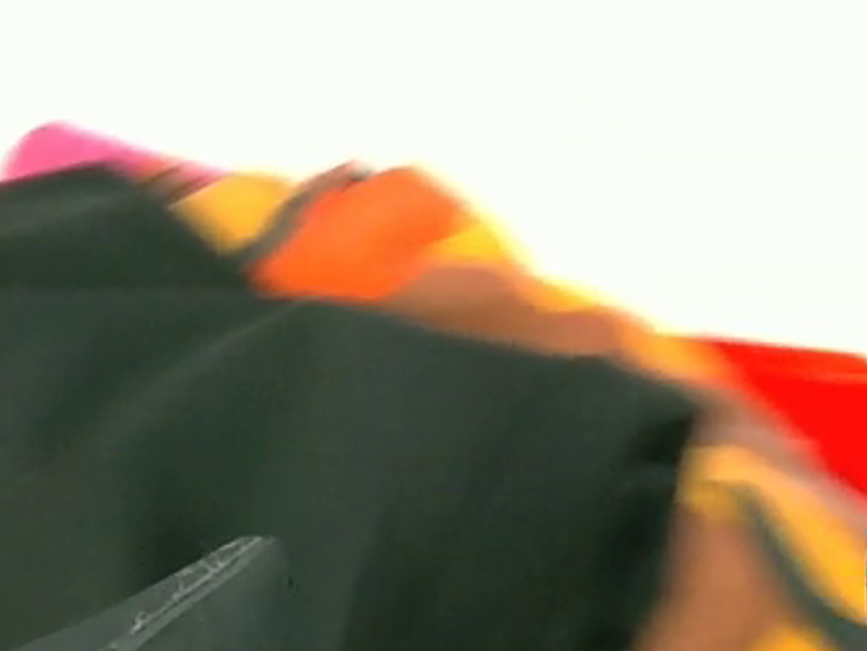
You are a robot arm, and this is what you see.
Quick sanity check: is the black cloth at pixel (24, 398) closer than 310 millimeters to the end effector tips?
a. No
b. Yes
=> b
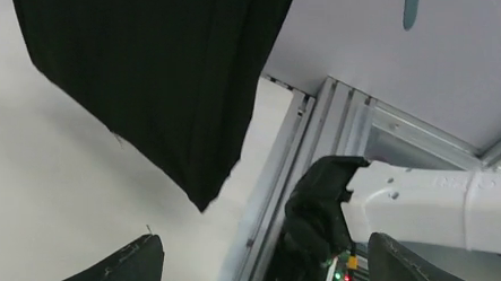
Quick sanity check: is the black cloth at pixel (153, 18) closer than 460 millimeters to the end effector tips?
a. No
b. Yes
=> b
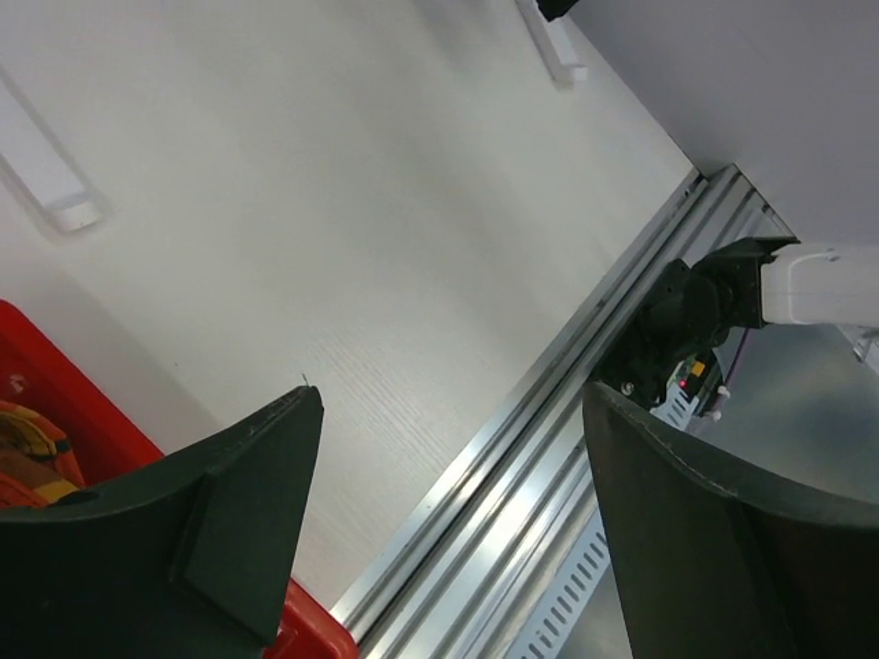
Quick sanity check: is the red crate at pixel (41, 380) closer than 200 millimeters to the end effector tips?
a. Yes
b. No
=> b
